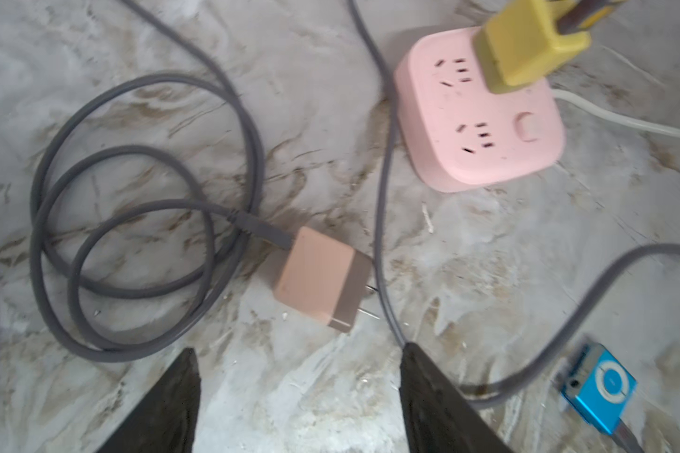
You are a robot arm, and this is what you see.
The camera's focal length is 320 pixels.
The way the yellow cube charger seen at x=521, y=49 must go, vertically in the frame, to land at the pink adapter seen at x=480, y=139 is down.
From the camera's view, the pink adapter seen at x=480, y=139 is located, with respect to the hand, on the right.
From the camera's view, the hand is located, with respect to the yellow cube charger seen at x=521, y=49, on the left.
